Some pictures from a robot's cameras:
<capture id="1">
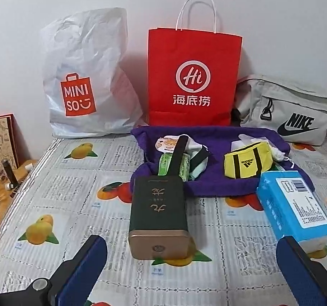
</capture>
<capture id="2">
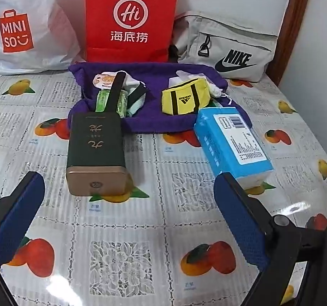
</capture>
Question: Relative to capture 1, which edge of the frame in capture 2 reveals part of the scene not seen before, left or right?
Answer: right

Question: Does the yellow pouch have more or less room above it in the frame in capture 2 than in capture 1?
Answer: less

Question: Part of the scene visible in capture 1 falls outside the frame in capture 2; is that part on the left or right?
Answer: left

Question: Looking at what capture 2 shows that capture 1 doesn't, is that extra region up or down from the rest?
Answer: down

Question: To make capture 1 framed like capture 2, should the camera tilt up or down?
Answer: down

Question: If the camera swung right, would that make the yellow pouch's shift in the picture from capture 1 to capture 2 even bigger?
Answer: yes

